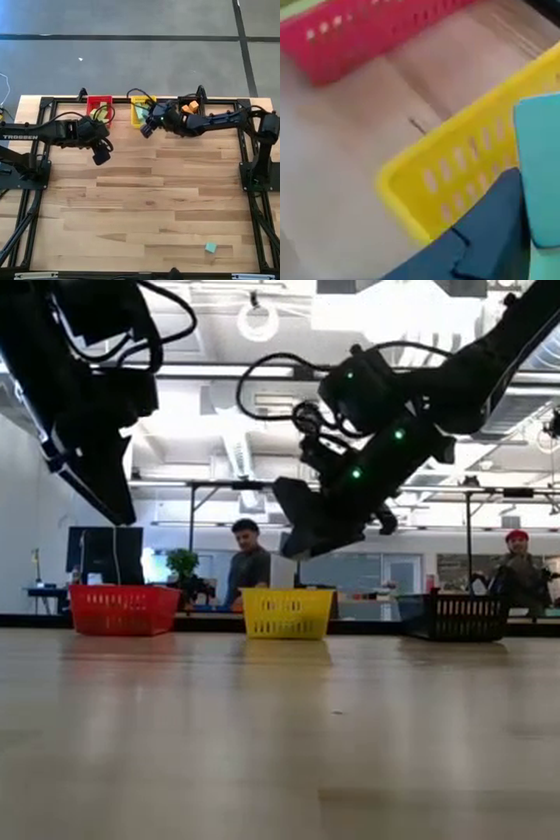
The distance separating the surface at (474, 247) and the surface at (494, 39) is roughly 21.8 cm.
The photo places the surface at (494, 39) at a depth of 27.1 cm.
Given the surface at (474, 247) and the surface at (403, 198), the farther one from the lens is the surface at (403, 198).
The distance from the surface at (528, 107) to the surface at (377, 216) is 14.8 cm.
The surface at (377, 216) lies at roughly 22.1 cm from the camera.
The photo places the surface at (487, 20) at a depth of 28.2 cm.
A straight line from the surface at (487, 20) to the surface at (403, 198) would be 15.5 cm long.
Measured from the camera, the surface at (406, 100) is 25.6 cm away.
